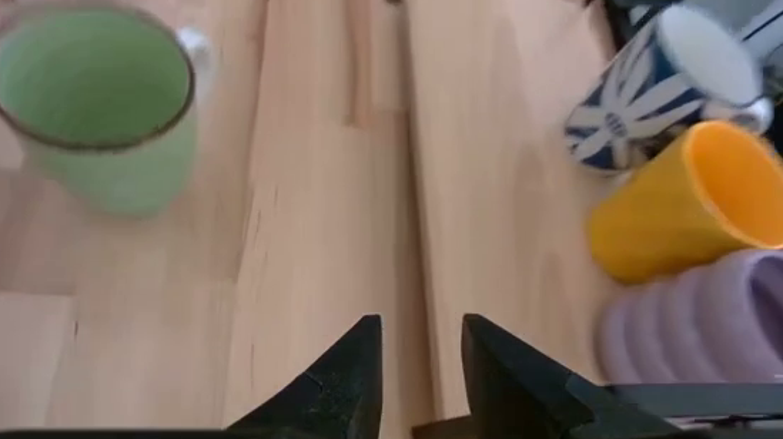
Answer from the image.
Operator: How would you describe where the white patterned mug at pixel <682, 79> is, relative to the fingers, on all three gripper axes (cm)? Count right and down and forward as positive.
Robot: +17.6, -5.6, +21.2
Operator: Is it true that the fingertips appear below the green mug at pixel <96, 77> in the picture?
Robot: yes
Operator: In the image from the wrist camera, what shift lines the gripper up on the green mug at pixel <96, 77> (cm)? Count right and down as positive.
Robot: -16.8, -5.7
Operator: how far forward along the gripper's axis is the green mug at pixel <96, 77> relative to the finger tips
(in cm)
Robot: 17.3
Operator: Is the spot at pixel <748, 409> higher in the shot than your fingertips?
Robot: no
